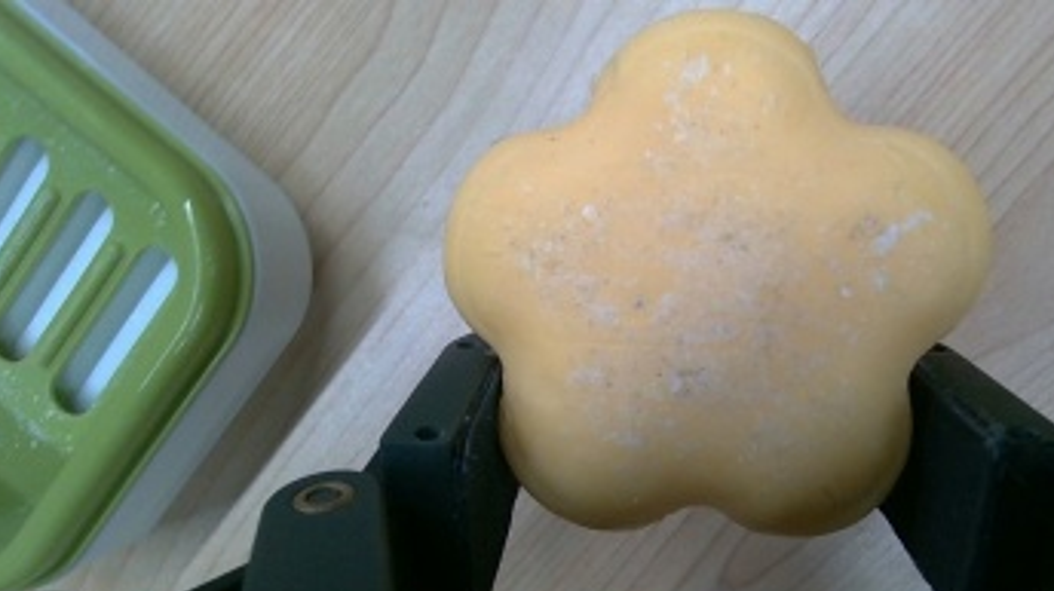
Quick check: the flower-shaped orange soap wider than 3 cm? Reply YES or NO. YES
